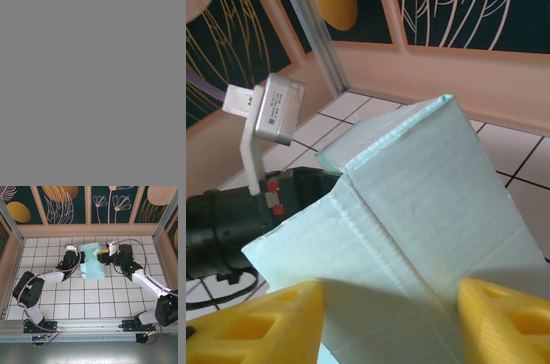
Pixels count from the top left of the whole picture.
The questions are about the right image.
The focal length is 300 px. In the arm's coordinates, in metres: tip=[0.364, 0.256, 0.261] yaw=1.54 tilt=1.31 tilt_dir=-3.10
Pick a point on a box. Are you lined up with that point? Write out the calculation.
Box: at (422, 213)
Where the gripper would land if it went straight down: (390, 295)
Gap right in the picture ≈ 0.015 m
Gap up in the picture ≈ 0.013 m
Picture right, in the arm's axes = (cos(yaw), sin(yaw)) = (cos(1.54), sin(1.54)) = (0.031, 1.000)
Picture up, in the arm's axes = (-sin(yaw), cos(yaw)) = (-1.000, 0.031)
Move = gap right × picture right + gap up × picture up = 0.015 × (0.031, 1.000) + 0.013 × (-1.000, 0.031) = (-0.013, 0.015) m
New position = tip + move = (0.364, 0.256) + (-0.013, 0.015) = (0.351, 0.271) m
Distance to move = √((-0.013)² + 0.015²) = 0.01985 m
Lined up (within 0.02 m)? 0.01985 < 0.02, so yes
